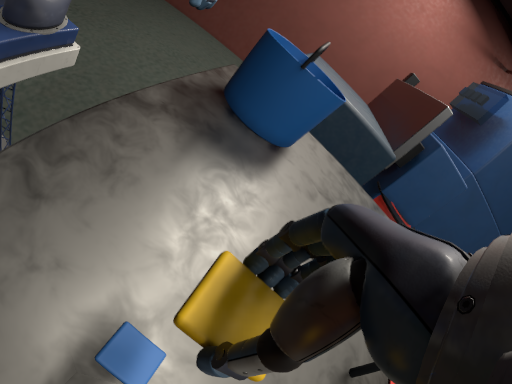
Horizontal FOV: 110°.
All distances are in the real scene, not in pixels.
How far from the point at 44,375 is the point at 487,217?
3.29m

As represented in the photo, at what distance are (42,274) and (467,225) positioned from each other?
3190 mm

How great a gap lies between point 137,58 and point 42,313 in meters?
2.60

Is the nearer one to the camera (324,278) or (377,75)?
(324,278)

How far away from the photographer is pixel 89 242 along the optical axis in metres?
0.27

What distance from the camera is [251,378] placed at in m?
0.12

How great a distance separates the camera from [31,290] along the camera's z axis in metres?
0.19

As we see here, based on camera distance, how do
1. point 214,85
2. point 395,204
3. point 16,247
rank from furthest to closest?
point 395,204 → point 214,85 → point 16,247

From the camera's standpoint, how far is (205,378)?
261 millimetres

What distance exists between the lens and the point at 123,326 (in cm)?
23.4

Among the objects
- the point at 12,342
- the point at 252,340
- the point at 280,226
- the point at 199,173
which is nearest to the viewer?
the point at 252,340

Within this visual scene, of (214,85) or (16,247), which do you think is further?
(214,85)

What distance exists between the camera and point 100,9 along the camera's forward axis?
2263 mm

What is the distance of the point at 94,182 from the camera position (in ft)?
1.05

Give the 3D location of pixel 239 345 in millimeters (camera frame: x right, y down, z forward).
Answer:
(-7, 61, 94)

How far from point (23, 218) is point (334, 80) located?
154.2 cm

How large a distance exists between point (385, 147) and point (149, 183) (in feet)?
4.02

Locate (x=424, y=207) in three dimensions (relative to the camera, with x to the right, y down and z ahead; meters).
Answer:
(1.400, 0.129, 1.906)

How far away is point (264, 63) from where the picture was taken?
616mm

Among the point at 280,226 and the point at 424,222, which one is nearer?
the point at 280,226

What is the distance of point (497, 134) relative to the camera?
1952 millimetres

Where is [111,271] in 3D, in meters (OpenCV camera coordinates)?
(-0.169, 0.093, 0.271)

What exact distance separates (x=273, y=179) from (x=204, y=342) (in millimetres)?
542
